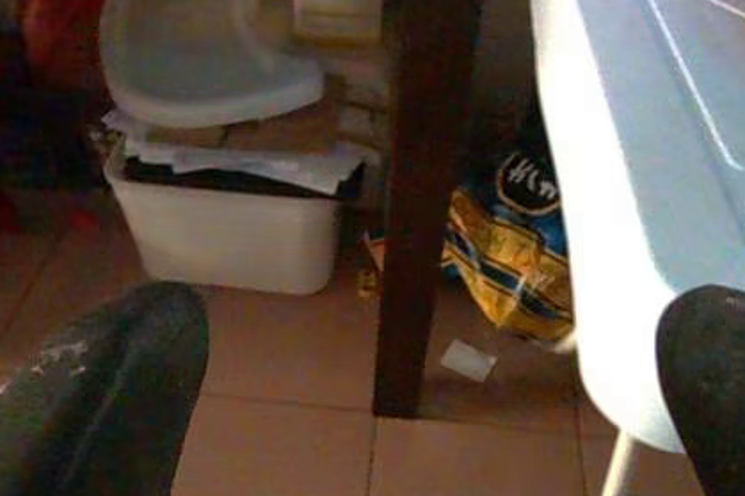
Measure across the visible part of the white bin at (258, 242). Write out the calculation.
Actual size: about 30.2 cm
Opposite edges: (120, 205), (333, 262)
Size in pixels = sqrt((333 - 120)^2 + (262 - 205)^2) = 220 px
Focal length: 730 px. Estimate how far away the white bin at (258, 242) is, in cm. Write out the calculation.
Distance = focal length * actual size / size in pixels = 730 * 30.2 / 220 = 100.2 cm
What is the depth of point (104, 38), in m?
1.02
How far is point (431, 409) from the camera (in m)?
0.97
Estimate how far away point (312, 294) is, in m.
1.10
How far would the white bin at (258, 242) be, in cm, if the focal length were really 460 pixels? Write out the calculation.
Distance = focal length * actual size / size in pixels = 460 * 30.2 / 220 = 63.1 cm
